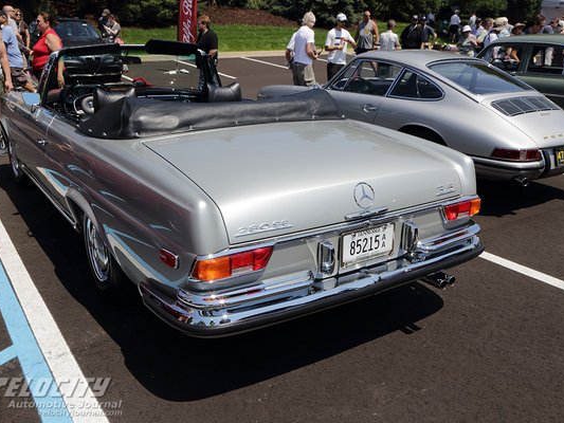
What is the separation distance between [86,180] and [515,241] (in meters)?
3.67

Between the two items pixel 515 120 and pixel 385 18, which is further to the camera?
pixel 385 18

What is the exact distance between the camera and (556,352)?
328 centimetres

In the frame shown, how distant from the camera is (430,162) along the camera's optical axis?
10.9 ft

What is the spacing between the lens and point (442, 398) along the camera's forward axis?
2860mm

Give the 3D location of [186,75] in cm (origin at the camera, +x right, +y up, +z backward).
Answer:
(-85, 122, -499)

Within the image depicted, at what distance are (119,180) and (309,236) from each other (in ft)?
3.63

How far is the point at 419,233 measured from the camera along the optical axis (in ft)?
10.6

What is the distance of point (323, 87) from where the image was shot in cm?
721

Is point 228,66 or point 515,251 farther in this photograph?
point 228,66

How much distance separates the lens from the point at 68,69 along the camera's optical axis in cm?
480

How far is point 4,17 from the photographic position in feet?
32.4

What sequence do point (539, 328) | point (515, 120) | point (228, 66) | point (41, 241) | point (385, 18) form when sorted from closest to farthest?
1. point (539, 328)
2. point (41, 241)
3. point (515, 120)
4. point (228, 66)
5. point (385, 18)

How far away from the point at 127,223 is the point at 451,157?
1.98m

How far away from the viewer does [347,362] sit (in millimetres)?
3148

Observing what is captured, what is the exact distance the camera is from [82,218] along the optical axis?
383cm

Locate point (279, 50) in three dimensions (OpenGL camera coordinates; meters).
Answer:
(-0.09, 6.70, -23.22)

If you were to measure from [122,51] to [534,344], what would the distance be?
157 inches

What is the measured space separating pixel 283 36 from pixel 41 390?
79.9ft

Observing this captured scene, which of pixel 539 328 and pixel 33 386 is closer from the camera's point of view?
pixel 33 386

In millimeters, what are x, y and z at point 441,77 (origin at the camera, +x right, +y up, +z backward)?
(1726, 1447, -6086)

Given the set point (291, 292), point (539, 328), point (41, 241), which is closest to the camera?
point (291, 292)

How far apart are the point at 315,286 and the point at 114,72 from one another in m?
3.14
